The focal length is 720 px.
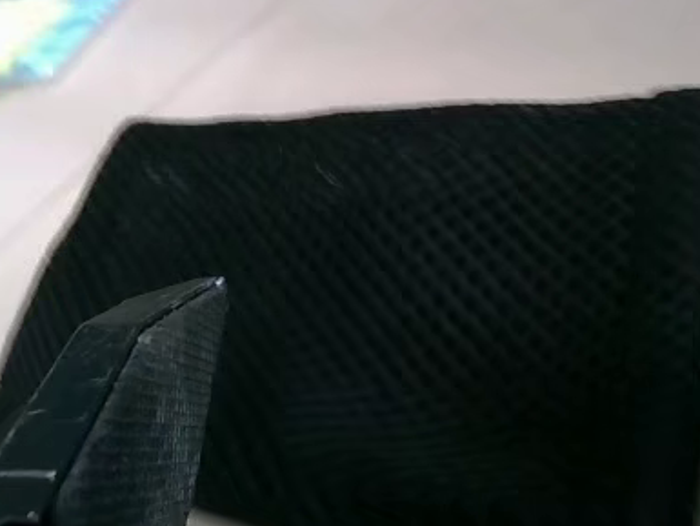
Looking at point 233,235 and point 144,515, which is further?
point 233,235

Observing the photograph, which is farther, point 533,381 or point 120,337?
point 533,381

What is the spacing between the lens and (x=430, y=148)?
14.2 cm

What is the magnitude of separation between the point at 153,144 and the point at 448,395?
10.6 centimetres

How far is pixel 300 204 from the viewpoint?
5.81 inches

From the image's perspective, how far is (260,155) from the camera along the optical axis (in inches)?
6.35

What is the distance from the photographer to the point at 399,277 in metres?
0.126

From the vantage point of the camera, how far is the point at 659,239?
110 millimetres

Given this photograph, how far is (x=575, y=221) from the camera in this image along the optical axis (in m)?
0.118

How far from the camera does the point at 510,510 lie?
9.0 cm

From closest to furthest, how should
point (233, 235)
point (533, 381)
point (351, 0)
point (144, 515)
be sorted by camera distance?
point (144, 515) → point (533, 381) → point (233, 235) → point (351, 0)

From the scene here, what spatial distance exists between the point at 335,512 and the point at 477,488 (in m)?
0.021

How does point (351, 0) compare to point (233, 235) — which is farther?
point (351, 0)

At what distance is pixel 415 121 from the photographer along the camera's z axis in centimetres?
14.8

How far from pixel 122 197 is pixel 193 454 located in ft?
0.316

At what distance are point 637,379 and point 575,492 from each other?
19 millimetres

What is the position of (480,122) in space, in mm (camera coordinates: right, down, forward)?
(26, -28, 141)

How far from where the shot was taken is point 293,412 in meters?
0.117

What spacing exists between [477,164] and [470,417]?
51mm

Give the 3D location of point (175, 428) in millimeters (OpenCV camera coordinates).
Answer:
(-20, 19, 83)

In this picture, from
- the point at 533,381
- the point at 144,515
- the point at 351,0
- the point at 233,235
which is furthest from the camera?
the point at 351,0

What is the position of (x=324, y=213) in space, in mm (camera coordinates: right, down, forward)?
(-5, -10, 143)

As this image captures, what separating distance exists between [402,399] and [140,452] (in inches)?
1.90
